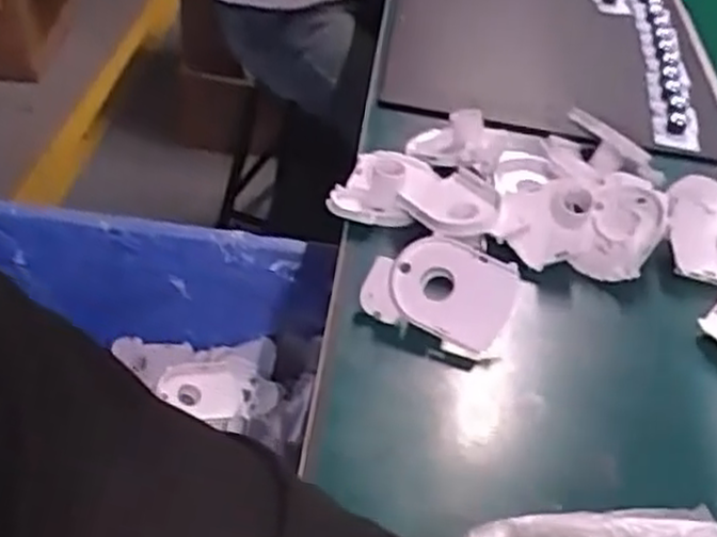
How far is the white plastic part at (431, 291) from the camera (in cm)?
56.2
